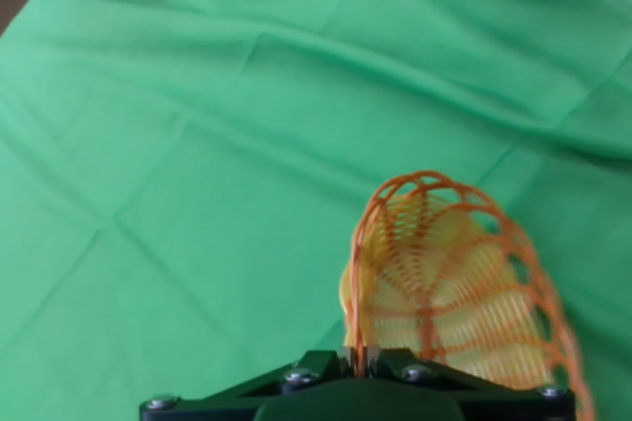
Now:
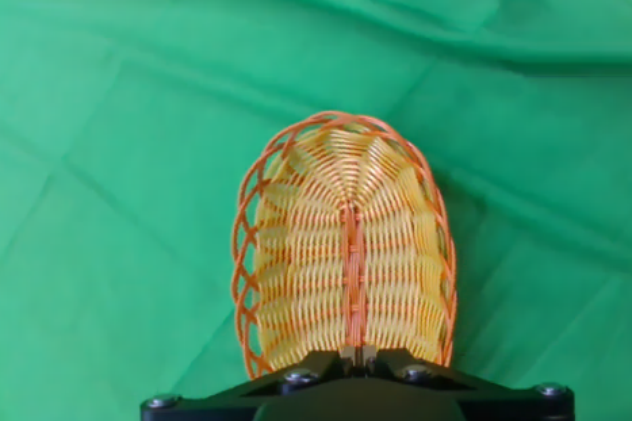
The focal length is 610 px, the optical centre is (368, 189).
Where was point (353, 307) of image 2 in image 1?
hidden
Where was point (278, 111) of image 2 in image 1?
[341, 187]
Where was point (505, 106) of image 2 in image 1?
[587, 202]
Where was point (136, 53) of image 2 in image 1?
[201, 117]
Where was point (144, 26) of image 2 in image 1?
[213, 91]
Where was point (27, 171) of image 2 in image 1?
[75, 226]
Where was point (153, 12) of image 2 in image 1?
[224, 79]
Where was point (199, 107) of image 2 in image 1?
[259, 176]
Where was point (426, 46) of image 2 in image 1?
[505, 133]
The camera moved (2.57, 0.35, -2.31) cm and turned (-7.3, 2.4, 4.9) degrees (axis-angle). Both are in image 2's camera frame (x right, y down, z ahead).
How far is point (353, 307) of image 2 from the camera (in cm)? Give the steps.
Same point in image 1: hidden, so can't triangulate
Depth by eye ≈ 40.6 cm
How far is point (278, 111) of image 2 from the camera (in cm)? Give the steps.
Same point in image 1: (341, 187)
Lens distortion: small
Corrected for the turn = (341, 187) rotated by (7.3, -2.4, -4.9) degrees = (312, 112)
Parallax in x = 312 - 278 = 34 px
Pixels from centre = 312 - 368 = -56 px
Depth = (focal length * move right - pixels from centre * move ahead) / parallax = (610 * 2.57 - (-56) * (-2.31)) / 34 = (1567.7 - 129.36) / 34 = 1438.34 / 34 = 42.3 cm
